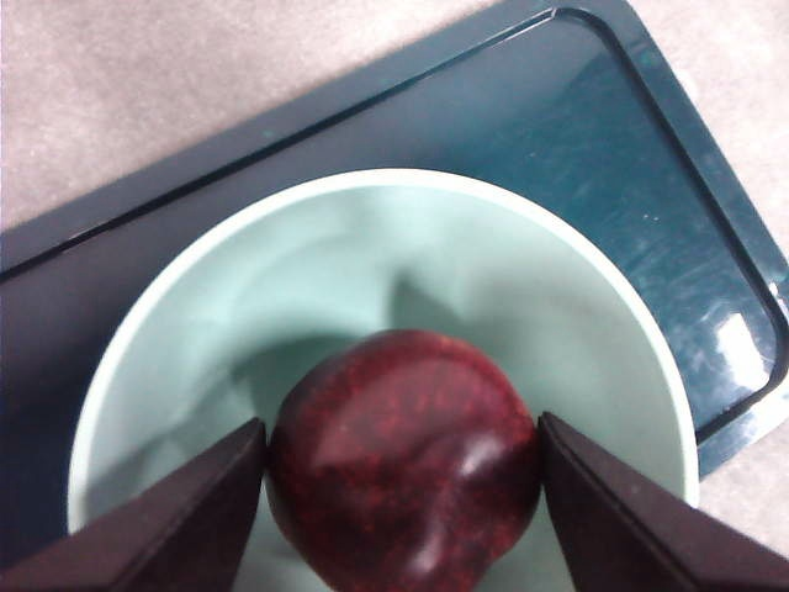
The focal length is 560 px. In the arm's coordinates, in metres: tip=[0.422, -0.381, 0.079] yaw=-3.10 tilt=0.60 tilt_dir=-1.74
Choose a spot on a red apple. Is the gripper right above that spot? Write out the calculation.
Red apple: pixel (403, 477)
Where the gripper would land: (408, 431)
Gap right in the picture ≈ -0.003 m
Gap up in the picture ≈ -0.008 m
Picture right, in the arm's axes = (cos(yaw), sin(yaw)) = (cos(-3.10), sin(-3.10)) = (-0.999, -0.042)
Picture up, in the arm's axes = (-sin(yaw), cos(yaw)) = (0.042, -0.999)
Move = gap right × picture right + gap up × picture up = -0.003 × (-0.999, -0.042) + (-0.008) × (0.042, -0.999) = (0.003, 0.008) m
New position = tip + move = (0.422, -0.381) + (0.003, 0.008) = (0.425, -0.373) m
Length of the move = √(0.003² + 0.008²) = 0.009 m
Lined up (within 0.02 m)? 0.009 < 0.02, so yes
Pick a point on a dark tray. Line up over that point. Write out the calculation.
Dark tray: pixel (555, 104)
Where the gripper would land: (408, 431)
Gap right in the picture ≈ 0.055 m
Gap up in the picture ≈ 0.106 m
Picture right, in the arm's axes = (cos(yaw), sin(yaw)) = (cos(-3.10), sin(-3.10)) = (-0.999, -0.042)
Picture up, in the arm's axes = (-sin(yaw), cos(yaw)) = (0.042, -0.999)
Move = gap right × picture right + gap up × picture up = 0.055 × (-0.999, -0.042) + 0.106 × (0.042, -0.999) = (-0.050, -0.108) m
New position = tip + move = (0.422, -0.381) + (-0.050, -0.108) = (0.372, -0.489) m
Length of the move = √((-0.050)² + (-0.108)²) = 0.119 m
Lined up to begin with (within 0.02 m)? 0.119 ≥ 0.02, so no
